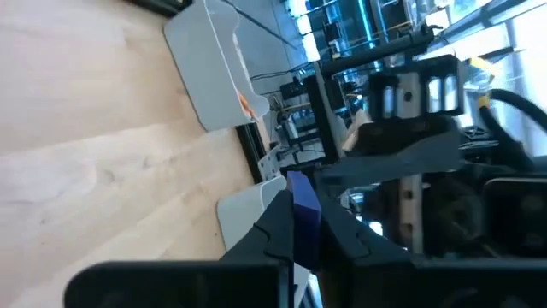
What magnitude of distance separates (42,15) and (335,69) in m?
0.90

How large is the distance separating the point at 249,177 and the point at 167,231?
0.852 ft

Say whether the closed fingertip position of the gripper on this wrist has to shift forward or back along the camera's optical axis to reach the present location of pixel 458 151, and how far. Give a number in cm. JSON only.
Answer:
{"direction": "forward", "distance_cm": 3.2}

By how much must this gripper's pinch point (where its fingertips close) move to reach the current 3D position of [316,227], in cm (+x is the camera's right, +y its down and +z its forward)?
(0.2, 0.1, -2.9)

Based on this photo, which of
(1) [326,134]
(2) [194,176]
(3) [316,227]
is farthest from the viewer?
(1) [326,134]

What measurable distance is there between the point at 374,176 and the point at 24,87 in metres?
0.27

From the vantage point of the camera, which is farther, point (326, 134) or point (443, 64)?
point (326, 134)

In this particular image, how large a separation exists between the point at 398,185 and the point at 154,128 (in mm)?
289

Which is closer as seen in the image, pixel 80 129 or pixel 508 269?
pixel 508 269

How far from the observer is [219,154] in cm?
47.5

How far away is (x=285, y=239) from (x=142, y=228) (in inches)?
10.60

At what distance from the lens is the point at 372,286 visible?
4.9 centimetres

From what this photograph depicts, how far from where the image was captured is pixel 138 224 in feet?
0.94

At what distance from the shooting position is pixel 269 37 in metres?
4.34

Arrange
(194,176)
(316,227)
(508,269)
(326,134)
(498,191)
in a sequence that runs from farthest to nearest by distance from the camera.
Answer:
(326,134)
(194,176)
(498,191)
(316,227)
(508,269)

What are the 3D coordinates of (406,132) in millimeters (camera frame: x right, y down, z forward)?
(76, -14, 160)

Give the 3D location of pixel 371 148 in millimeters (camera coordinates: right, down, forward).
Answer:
(58, -5, 168)

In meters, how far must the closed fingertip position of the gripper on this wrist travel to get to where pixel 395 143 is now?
0.08

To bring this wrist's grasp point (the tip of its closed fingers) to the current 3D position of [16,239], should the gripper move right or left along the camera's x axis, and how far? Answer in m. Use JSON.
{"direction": "left", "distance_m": 0.189}

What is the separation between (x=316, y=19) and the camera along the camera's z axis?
4.89m

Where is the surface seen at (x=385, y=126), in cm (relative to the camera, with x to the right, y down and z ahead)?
(6.7, -1.9, 16.8)

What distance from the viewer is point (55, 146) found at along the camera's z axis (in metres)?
0.23

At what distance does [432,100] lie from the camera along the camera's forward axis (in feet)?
0.55

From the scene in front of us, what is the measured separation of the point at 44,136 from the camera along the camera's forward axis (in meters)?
0.22

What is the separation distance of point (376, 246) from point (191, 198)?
344mm

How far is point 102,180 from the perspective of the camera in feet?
0.85

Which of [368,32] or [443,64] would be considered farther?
[368,32]
